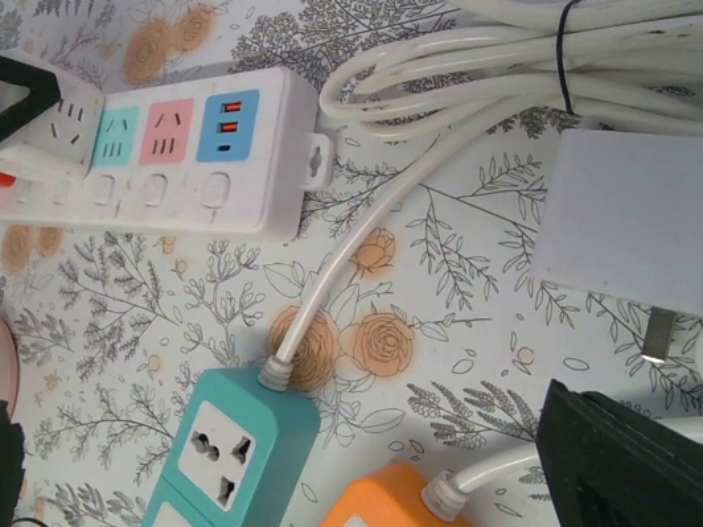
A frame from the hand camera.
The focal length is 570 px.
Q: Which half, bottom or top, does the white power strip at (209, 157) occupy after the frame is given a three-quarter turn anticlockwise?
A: top
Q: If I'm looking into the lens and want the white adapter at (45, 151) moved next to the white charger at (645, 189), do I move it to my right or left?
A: left
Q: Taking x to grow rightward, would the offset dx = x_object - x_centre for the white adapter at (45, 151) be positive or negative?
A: negative
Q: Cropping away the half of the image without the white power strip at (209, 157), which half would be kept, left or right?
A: left
